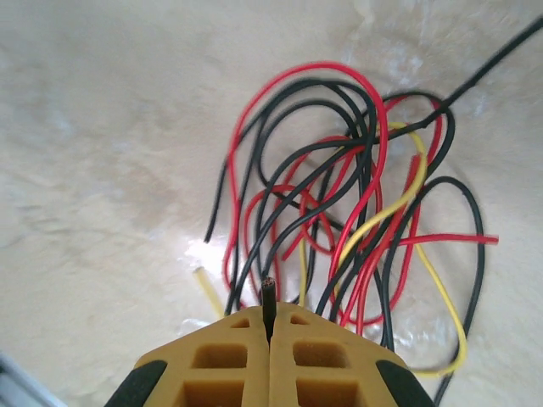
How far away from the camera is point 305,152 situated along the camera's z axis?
0.593ft

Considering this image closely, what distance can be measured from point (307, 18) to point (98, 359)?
281 mm

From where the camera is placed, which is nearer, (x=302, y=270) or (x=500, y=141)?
(x=500, y=141)

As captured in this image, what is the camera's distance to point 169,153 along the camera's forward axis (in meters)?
0.214

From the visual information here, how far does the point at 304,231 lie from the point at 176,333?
0.399 ft

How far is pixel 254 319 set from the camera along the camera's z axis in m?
0.083

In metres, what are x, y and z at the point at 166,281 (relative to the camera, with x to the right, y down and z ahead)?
(-0.071, 0.055, 0.229)

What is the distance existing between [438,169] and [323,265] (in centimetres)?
8.2

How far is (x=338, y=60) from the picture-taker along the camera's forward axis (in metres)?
0.178

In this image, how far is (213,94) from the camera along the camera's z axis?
20.1cm

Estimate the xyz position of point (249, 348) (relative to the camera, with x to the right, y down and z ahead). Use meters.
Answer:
(-0.004, 0.031, 0.069)

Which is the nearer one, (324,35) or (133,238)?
(324,35)

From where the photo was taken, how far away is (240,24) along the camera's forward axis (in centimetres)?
19.0

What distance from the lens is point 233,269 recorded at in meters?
0.212

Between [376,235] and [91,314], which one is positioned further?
[91,314]

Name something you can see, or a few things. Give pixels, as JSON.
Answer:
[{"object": "black cable", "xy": [268, 292]}]

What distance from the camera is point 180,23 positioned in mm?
200

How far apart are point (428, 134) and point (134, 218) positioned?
19.0 cm
